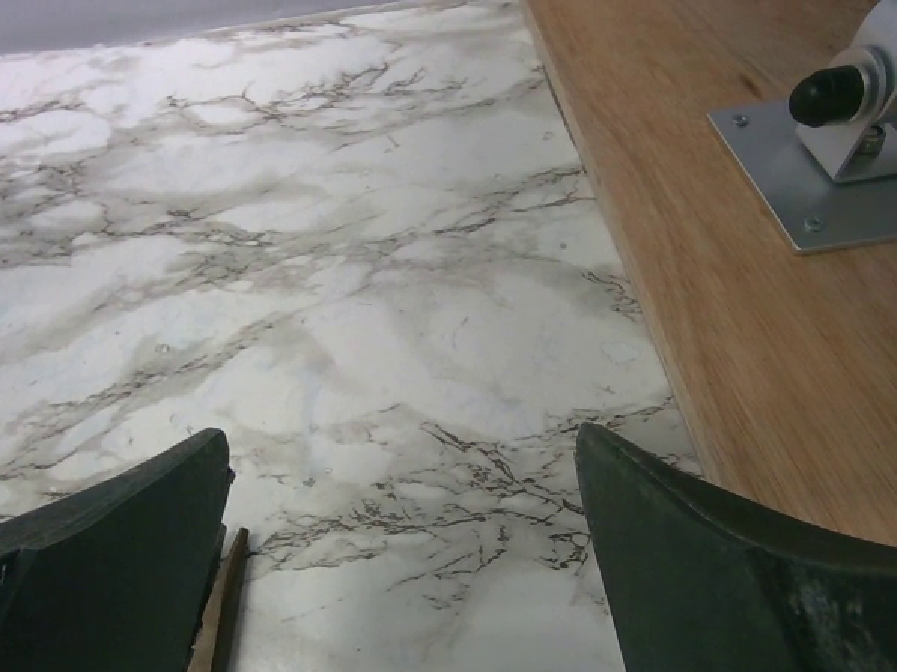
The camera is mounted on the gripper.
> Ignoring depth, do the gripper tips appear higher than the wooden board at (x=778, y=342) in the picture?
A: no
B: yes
A
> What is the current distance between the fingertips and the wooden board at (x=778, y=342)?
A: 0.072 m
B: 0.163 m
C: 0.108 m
B
